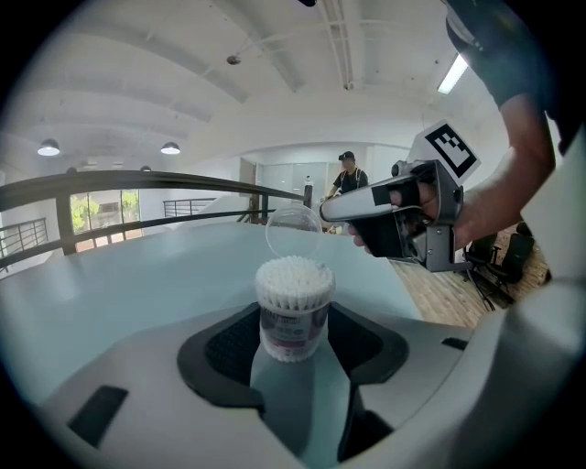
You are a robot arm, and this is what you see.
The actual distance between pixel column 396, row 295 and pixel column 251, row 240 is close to 0.43 m.
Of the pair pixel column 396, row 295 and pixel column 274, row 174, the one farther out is pixel column 274, row 174.
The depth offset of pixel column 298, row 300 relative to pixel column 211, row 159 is -3.41 m.
